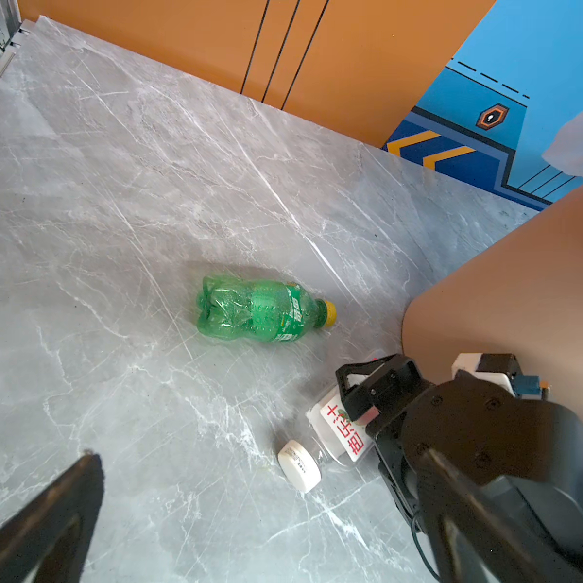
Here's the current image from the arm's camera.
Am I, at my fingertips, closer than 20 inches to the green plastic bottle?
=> yes
